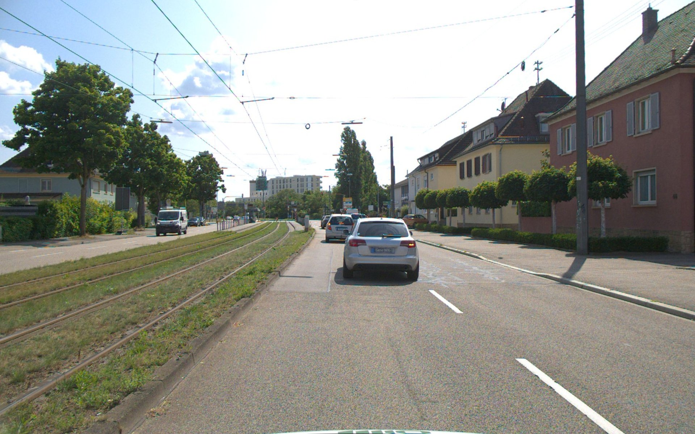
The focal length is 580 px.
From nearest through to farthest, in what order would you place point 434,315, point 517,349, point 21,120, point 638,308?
point 517,349 < point 434,315 < point 638,308 < point 21,120

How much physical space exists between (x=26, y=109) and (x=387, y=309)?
4032 cm

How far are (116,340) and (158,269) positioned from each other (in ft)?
30.8

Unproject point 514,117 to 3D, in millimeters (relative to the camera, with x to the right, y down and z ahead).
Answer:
(12812, -7279, 46356)

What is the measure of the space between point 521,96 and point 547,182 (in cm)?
2729

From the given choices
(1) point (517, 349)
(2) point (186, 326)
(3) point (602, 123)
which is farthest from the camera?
(3) point (602, 123)

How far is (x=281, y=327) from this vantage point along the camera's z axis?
800cm

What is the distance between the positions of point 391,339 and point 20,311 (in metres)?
6.04

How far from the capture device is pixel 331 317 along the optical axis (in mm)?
8843

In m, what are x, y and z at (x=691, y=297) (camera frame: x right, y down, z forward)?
(6.16, 1.46, 10.66)

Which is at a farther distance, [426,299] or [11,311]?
[426,299]

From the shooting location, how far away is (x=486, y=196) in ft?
122

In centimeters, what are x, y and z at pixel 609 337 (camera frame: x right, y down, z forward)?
(330, 153, 752)

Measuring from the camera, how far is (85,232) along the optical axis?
140ft

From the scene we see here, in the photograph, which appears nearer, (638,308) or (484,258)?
(638,308)

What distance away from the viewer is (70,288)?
12437mm

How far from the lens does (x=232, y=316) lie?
8048mm

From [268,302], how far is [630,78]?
22.7 m

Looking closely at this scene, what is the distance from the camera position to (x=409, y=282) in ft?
44.6

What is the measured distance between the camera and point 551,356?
6.58 metres

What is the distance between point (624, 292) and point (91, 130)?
37.4 meters

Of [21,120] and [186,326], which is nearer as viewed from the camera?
[186,326]

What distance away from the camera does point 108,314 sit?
8.97 m
